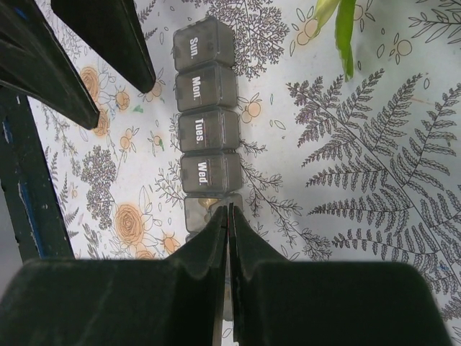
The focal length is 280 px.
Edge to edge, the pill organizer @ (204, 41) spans 1.0 inches.
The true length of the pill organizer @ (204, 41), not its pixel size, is 1.6 inches.
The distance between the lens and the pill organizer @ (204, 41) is 7.1 inches.
